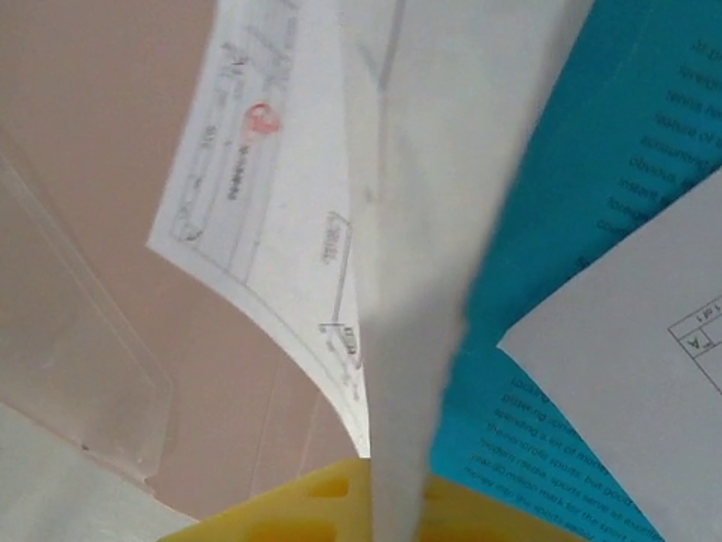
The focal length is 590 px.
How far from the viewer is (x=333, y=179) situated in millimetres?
201

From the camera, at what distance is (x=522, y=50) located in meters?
0.169

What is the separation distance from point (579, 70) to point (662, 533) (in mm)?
147

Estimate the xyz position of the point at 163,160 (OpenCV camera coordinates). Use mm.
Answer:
(-76, -42, 227)

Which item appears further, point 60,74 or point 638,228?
point 60,74

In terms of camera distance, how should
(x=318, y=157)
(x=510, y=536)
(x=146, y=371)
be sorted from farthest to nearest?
1. (x=146, y=371)
2. (x=318, y=157)
3. (x=510, y=536)

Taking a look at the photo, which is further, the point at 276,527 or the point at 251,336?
the point at 251,336

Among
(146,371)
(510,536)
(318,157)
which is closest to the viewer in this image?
(510,536)

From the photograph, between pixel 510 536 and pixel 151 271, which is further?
pixel 151 271

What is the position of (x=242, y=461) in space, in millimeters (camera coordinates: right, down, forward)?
(-50, 80, 248)

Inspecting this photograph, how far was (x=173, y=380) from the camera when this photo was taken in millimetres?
252

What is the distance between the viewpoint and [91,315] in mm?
262

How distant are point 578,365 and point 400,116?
9.6 cm

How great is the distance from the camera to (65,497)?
30.2cm

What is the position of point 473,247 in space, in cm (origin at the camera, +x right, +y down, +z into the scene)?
(3.6, -0.7, 18.8)

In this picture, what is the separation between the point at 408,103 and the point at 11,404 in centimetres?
25.5

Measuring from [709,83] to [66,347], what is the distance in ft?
0.889

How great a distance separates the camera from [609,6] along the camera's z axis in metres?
0.159

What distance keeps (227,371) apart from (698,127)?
0.184m

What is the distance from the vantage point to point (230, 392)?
0.793 feet

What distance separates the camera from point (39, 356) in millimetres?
283

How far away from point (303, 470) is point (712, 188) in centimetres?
17.5

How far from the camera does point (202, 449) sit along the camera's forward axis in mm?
255
